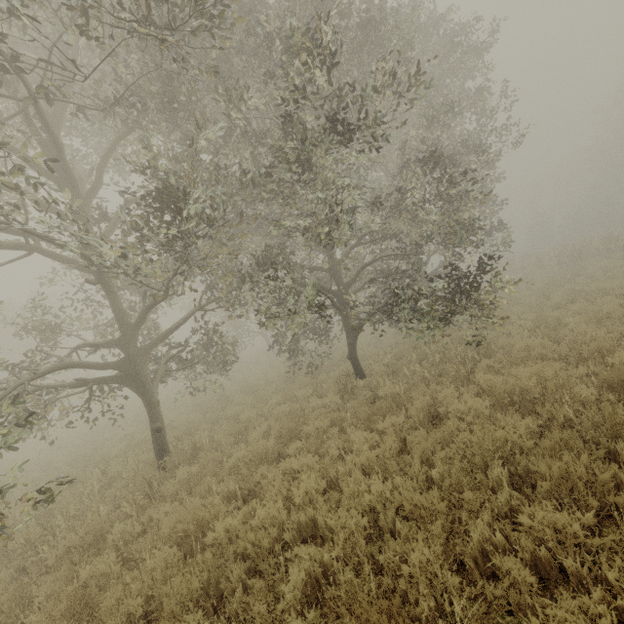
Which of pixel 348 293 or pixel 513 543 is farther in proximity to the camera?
pixel 348 293

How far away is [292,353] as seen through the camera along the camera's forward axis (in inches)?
514

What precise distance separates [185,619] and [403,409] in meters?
5.43

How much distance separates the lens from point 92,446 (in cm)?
1323

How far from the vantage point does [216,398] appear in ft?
50.2

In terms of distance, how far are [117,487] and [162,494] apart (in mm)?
1683

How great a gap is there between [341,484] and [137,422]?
44.7 ft

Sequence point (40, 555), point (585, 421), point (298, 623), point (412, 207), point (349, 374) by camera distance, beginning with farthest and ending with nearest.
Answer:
1. point (349, 374)
2. point (412, 207)
3. point (40, 555)
4. point (585, 421)
5. point (298, 623)

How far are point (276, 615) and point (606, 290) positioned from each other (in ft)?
50.5

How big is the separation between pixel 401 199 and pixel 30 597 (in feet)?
37.0

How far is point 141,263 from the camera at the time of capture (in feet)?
18.7

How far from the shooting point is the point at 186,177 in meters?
6.16

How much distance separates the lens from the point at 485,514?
11.9 feet

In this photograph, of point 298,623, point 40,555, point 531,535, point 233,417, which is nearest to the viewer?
point 298,623

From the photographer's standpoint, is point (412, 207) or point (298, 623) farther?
point (412, 207)

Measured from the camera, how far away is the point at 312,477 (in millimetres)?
5043

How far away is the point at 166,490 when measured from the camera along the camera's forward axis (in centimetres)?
636

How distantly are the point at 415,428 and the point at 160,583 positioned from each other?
16.0 ft

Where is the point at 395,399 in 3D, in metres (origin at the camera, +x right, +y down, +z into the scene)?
(2.14, 2.24, 8.02)

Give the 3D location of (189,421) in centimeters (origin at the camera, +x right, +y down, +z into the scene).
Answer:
(-436, 391, 1112)

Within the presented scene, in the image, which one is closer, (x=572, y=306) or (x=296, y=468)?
(x=296, y=468)

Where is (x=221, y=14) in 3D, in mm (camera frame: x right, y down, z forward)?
(-1155, -3813, 3994)

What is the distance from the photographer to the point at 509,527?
3.22 metres
